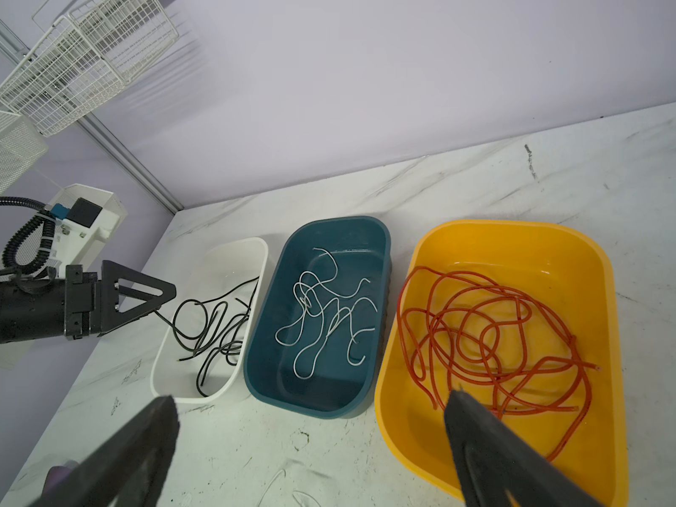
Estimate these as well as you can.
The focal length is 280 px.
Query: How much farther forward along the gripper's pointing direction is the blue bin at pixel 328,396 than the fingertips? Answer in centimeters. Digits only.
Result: 16.7
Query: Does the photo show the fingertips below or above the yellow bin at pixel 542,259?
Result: below
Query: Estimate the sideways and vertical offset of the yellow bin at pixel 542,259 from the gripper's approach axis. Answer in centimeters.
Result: 25.6 to the right / 6.4 down
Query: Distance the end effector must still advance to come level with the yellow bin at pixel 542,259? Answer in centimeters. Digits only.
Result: 20.3
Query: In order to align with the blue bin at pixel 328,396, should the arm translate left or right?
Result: right
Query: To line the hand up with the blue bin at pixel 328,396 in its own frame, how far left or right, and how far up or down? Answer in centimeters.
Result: 2.7 to the right / 22.0 down
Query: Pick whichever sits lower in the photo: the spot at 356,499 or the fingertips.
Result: the spot at 356,499
